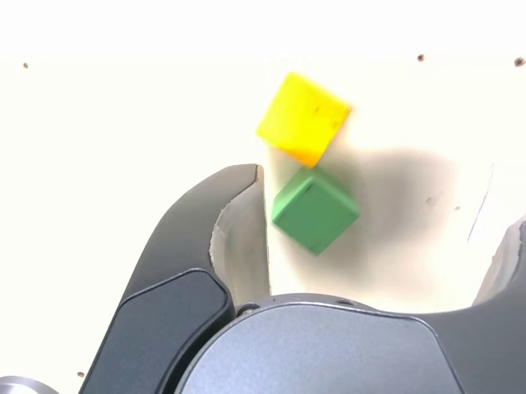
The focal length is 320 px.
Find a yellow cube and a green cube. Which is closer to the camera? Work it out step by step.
Yellow cube: at (306, 116), depth ≈ 17.8 cm
Green cube: at (315, 208), depth ≈ 19.9 cm
Depths: 17.8 < 19.9
Closer to the camera: yellow cube
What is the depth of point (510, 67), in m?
0.193
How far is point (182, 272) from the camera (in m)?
0.073
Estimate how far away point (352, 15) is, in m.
0.191
